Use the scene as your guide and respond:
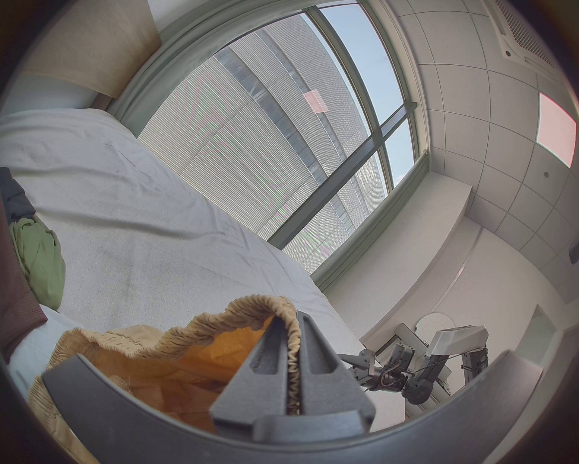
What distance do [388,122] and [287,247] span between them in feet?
6.171

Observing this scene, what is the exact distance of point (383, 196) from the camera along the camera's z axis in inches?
76.68

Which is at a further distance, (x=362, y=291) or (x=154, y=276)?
(x=362, y=291)

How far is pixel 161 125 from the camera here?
26.12 inches

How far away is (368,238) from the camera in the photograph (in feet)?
6.266

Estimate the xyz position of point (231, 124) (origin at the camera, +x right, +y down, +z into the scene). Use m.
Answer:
(-0.390, -0.730, 0.882)

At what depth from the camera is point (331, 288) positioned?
6.708 ft

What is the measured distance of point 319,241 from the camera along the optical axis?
1.731 meters

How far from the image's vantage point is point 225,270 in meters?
0.465

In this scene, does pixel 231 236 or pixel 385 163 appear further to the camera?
pixel 385 163

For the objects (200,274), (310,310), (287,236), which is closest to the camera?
(200,274)

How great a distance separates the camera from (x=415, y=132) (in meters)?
1.674

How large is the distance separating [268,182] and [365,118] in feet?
4.135

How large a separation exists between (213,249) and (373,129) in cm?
190.4

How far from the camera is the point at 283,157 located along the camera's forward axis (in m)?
1.180

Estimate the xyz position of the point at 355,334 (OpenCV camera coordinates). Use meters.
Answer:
(0.800, 1.214, 1.584)

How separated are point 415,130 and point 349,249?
207.2 centimetres

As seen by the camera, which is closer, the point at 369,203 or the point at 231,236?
the point at 231,236

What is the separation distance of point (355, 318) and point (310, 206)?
4.772 feet

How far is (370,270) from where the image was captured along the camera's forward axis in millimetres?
1890

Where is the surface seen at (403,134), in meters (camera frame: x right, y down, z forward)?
(1.600, -1.377, 1.648)

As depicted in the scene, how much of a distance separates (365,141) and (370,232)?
3.562 ft

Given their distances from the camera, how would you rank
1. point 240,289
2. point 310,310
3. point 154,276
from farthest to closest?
point 310,310
point 240,289
point 154,276
